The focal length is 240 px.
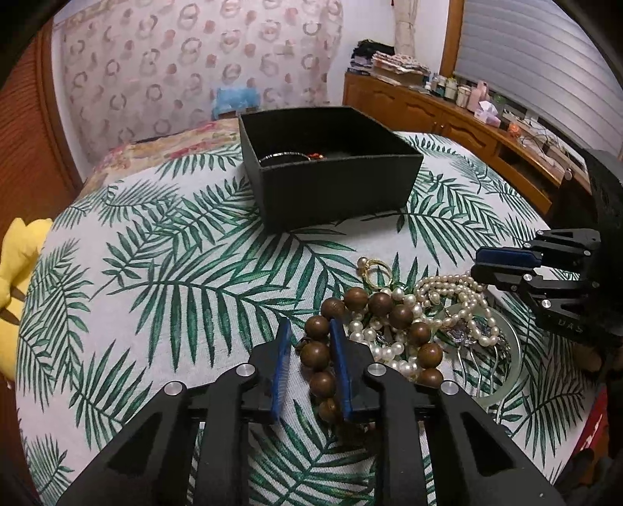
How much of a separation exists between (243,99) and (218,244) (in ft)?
6.304

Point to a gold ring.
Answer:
[376, 269]

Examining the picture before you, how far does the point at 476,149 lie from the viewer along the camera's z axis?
939 mm

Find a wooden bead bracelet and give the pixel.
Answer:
(401, 311)

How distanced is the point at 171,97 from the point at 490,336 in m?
2.146

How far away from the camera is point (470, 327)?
0.118 m

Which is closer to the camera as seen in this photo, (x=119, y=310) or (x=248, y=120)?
(x=119, y=310)

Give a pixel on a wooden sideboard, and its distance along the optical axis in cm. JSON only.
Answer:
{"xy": [448, 117], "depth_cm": 101.5}

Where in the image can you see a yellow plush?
[16, 265]

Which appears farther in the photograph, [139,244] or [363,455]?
[139,244]

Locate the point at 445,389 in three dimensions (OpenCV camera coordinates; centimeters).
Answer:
(4.5, 4.1, 6.2)

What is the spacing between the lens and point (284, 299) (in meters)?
0.143

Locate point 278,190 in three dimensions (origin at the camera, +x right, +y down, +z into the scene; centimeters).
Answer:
(-2.0, -4.7, 14.4)

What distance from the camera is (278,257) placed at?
163 mm

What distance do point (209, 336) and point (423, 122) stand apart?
1.626 meters

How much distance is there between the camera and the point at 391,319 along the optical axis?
121 millimetres

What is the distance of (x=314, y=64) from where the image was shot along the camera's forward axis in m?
1.487

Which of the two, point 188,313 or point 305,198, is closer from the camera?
point 188,313

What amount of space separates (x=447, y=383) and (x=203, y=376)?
11.6cm

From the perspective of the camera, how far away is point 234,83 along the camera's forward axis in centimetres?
143.9

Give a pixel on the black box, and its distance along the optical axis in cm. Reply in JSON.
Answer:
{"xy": [335, 187], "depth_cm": 15.7}

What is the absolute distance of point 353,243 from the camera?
175 millimetres
